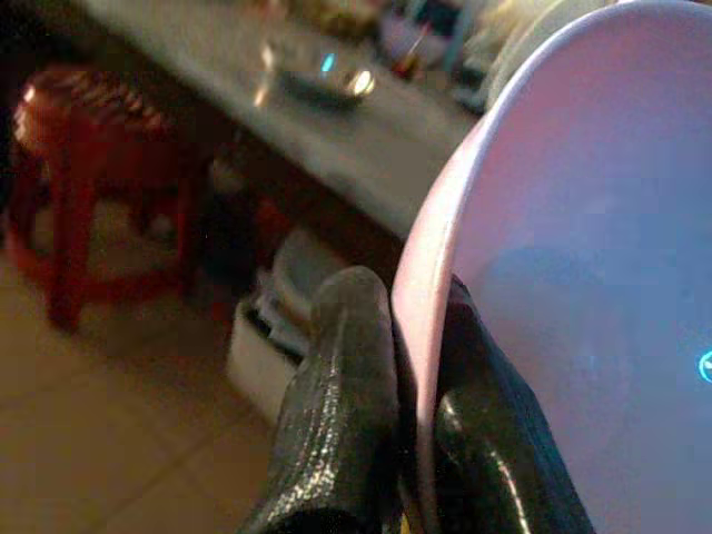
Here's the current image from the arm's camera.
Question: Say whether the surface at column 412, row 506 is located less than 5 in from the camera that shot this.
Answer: Yep

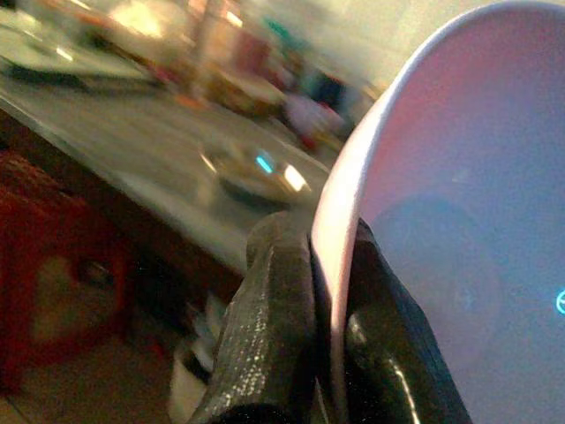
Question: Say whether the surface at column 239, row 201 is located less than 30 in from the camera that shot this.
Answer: Yep

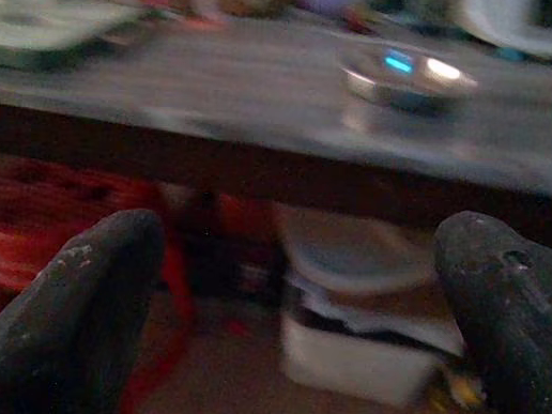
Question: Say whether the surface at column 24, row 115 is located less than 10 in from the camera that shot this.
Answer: Nope

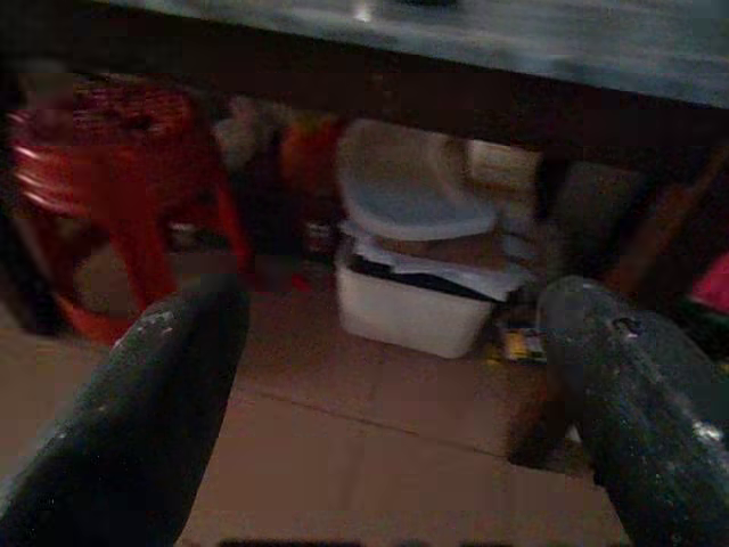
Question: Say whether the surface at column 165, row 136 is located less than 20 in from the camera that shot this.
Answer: Nope

